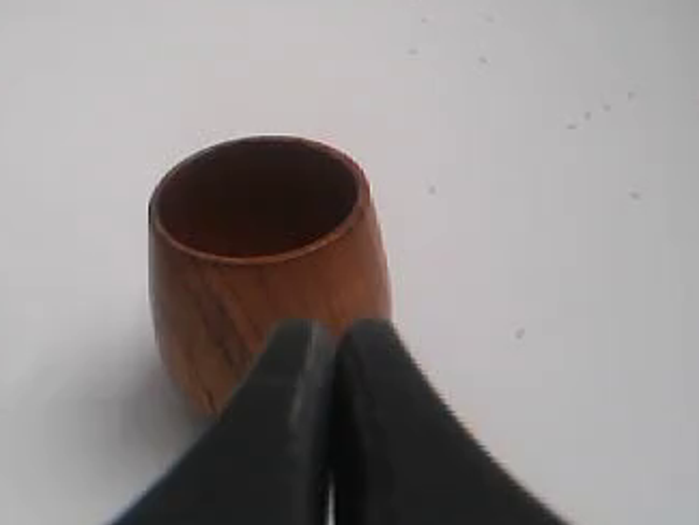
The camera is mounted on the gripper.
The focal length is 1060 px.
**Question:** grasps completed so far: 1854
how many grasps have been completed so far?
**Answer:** 1854 grasps

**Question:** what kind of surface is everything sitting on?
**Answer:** a plain white surface with small dark specks

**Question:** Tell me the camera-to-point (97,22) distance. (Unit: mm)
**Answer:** 571 mm.

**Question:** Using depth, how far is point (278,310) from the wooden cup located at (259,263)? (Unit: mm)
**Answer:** 16 mm.

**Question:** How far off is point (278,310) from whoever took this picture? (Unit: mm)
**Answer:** 300 mm.

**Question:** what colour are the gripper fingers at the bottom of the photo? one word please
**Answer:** black

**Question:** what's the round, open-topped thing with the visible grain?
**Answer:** a wooden cup

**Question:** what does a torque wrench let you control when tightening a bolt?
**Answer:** how much torque is applied

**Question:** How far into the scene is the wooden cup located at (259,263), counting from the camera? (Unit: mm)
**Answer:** 292 mm.

